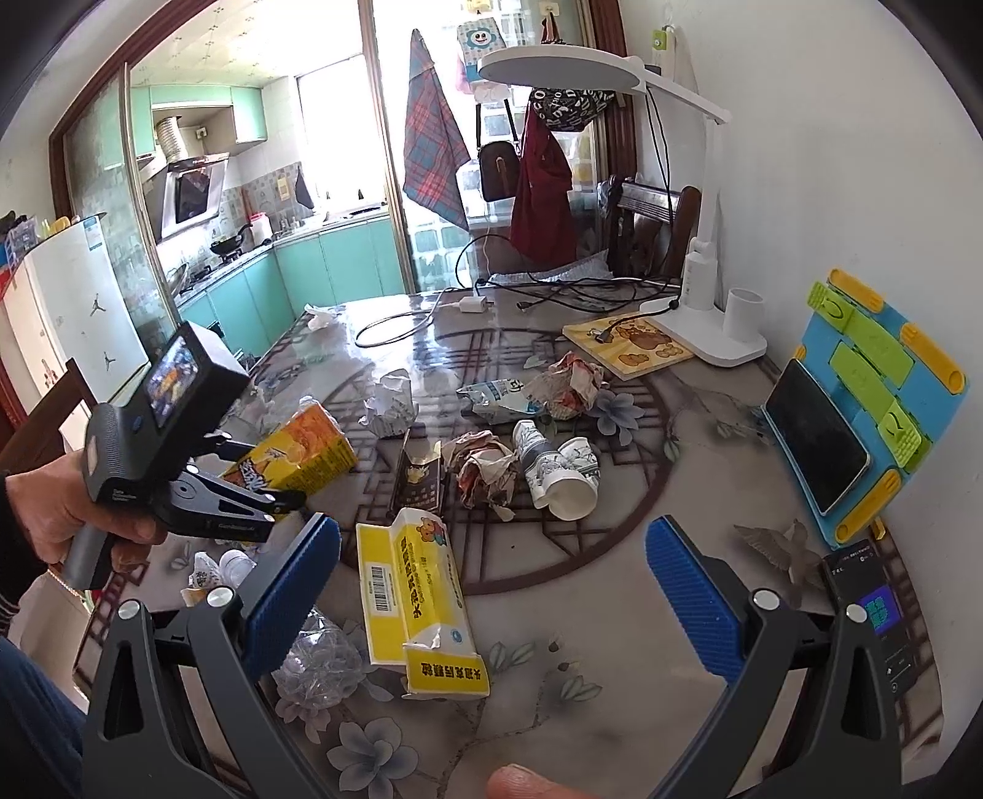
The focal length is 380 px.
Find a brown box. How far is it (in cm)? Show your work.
Pixel: (418, 480)
Opposite edges: (396, 474), (445, 482)
Size in the image = √((445 − 396)² + (482 − 474)²) = 50 px
True size ≈ 4.5 cm
Distance = focal length × true size ÷ size in the image = 380 × 4.5 ÷ 50 = 34.2 cm
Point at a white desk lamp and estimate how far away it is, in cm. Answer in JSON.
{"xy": [701, 288], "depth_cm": 51.6}
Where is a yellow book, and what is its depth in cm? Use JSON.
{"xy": [626, 343], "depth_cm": 50.7}
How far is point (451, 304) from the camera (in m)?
0.689
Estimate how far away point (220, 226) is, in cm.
229.2
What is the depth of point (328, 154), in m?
2.409
